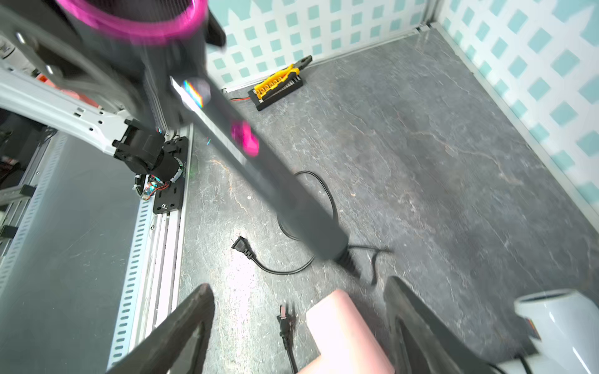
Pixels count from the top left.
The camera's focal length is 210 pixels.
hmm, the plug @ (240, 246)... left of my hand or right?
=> Pretty sure it's left.
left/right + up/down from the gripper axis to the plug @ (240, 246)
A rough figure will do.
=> It's 0.11 m to the left and 0.21 m down in the gripper's frame.
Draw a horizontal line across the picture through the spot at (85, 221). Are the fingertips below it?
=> Yes.
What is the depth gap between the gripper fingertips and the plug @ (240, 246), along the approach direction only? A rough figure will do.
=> It's 0.26 m.
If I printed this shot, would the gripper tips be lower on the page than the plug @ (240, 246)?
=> Yes.
